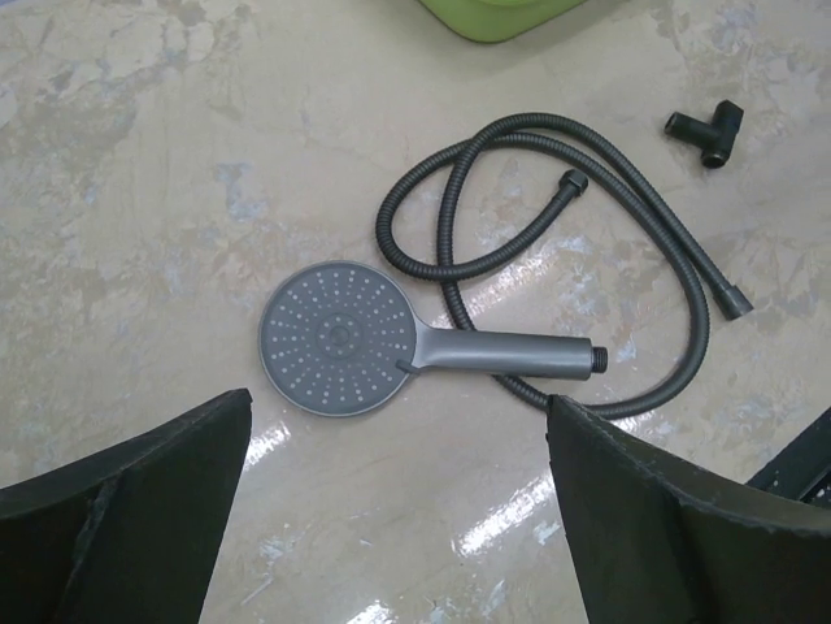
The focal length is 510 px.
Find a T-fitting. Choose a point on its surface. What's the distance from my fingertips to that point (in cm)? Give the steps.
Where the fingertips would meet: at (395, 400), depth ≈ 14.8 cm
T-fitting: at (708, 130), depth ≈ 46.3 cm
Forward = object depth - fingertip depth = 46.3 - 14.8 = 31.5 cm
Right of the fingertips ≈ 27.1 cm
Down from the fingertips ≈ -19.6 cm
Total distance = sqrt(forward^2 + right^2 + down^2) = sqrt(31.5^2 + 27.1^2 + (-19.6)^2) = 45.9 cm
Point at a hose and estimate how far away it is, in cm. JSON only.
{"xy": [520, 124], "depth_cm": 44.6}
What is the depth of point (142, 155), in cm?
42.3
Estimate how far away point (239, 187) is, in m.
0.425
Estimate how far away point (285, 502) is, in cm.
36.8
